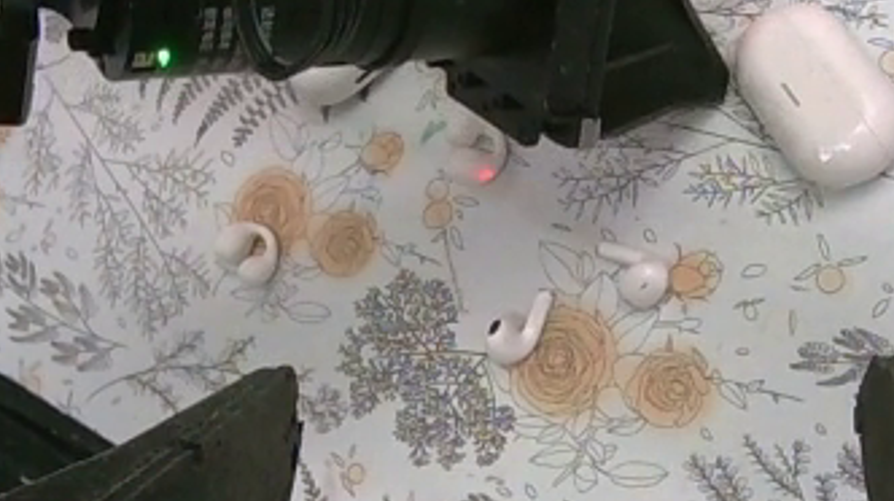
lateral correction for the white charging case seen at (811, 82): right
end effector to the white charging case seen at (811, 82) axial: 185 millimetres
